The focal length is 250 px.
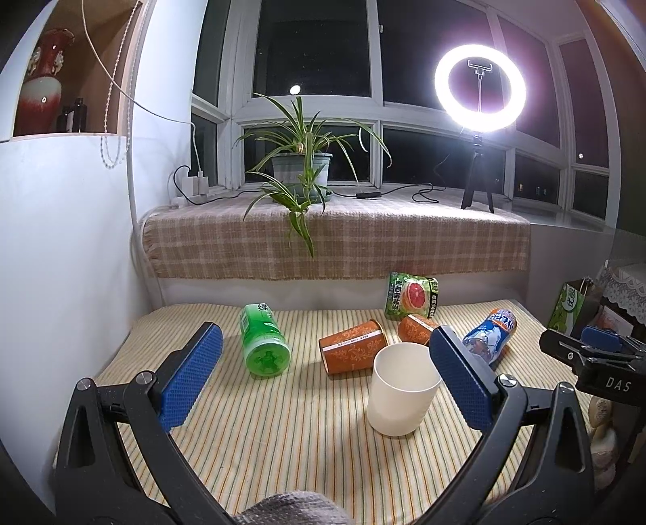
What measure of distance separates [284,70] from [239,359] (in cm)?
124.5

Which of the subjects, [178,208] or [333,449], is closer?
[333,449]

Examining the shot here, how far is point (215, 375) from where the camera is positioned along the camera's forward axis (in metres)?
0.300

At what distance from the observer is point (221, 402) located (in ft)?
0.850

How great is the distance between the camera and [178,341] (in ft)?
1.186

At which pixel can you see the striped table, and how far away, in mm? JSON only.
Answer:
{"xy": [282, 440], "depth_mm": 217}

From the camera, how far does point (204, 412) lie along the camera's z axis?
237 mm

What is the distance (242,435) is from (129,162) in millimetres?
544

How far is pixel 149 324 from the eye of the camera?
15.65 inches

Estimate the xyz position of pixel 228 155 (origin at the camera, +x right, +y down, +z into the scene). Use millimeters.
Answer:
(-456, -475, 1046)

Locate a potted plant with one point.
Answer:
(300, 169)

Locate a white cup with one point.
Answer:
(401, 388)

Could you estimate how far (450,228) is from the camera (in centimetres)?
46.0

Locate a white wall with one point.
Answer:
(60,263)

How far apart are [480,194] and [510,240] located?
951 mm

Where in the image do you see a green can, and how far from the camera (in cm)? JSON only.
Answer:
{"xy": [262, 341], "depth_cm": 30.2}

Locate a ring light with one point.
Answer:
(481, 94)

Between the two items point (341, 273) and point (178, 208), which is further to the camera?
point (178, 208)

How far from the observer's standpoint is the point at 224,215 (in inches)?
17.42

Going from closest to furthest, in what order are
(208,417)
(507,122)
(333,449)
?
(333,449)
(208,417)
(507,122)

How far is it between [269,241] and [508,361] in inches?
19.06

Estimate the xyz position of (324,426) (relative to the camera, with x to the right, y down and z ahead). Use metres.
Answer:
(-0.001, 0.197, 0.238)

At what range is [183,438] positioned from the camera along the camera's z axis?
0.192 m
